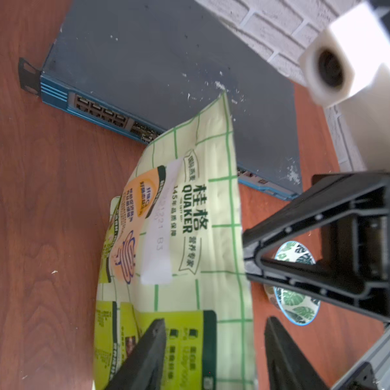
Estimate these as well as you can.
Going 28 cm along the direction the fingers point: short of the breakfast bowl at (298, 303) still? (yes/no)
No
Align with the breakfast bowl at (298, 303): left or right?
right
